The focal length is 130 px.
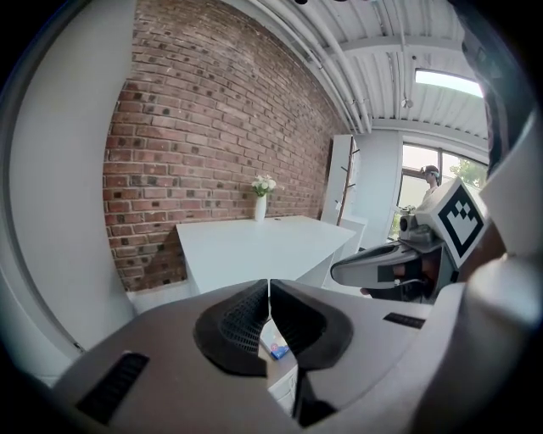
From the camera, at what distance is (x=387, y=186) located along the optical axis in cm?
207.1

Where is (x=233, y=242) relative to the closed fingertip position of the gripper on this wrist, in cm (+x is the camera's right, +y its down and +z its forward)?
(-16.2, 5.7, 42.5)

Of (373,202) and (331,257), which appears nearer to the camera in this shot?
(331,257)

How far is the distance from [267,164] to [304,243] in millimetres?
666

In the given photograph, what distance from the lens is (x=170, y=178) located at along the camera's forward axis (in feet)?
1.754

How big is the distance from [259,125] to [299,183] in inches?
28.61

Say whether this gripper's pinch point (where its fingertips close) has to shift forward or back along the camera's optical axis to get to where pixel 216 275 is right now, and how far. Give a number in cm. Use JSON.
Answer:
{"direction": "forward", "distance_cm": 20.8}

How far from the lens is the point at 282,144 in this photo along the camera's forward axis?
101.2 centimetres

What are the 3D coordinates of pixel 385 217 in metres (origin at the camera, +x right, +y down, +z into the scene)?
(2.403, 0.003, 2.120)

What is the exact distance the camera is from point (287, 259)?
1.505 ft

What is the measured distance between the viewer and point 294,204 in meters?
1.362

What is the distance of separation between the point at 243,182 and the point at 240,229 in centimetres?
33.3

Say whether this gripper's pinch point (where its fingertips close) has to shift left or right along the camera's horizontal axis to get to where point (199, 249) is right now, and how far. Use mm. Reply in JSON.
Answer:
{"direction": "left", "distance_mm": 262}

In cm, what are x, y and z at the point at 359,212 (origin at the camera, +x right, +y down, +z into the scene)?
(196.1, -10.8, 246.6)

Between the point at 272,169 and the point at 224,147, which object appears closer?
the point at 224,147

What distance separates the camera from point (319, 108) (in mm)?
1279

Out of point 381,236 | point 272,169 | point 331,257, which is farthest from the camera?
point 381,236

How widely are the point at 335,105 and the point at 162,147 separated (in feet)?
8.163

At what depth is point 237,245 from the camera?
0.517 meters

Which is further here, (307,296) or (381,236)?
(381,236)

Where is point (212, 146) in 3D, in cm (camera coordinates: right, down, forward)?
(-32.3, -40.4, 63.8)

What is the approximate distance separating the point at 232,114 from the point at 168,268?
3.310 ft

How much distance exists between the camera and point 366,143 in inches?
88.46

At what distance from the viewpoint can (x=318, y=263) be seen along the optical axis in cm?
46.1

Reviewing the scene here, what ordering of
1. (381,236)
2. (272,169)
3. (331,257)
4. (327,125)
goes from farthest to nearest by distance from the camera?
(381,236) > (327,125) > (272,169) > (331,257)

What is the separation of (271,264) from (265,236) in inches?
10.36

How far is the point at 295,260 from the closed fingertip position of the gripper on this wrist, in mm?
378
